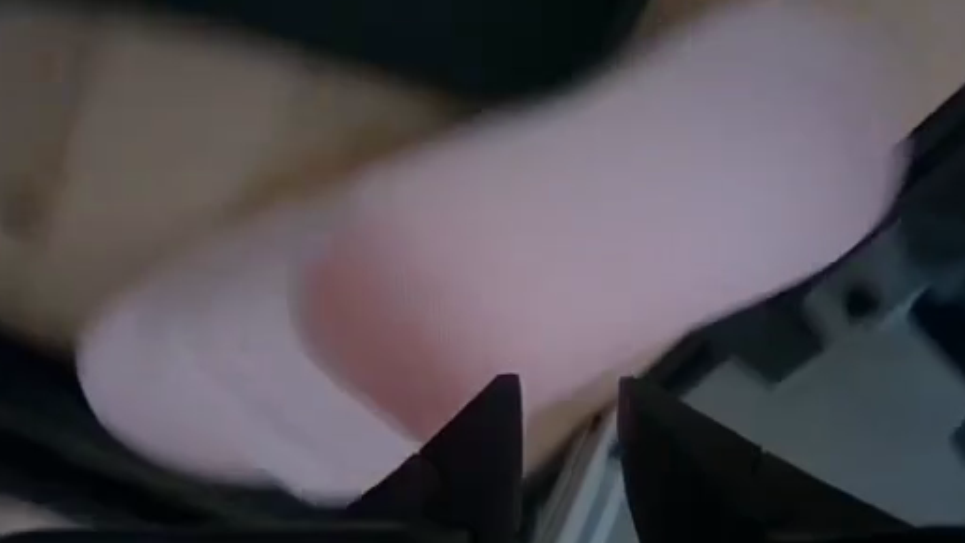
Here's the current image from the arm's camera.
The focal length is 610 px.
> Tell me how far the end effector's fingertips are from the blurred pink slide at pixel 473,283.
Roughly 0.073m
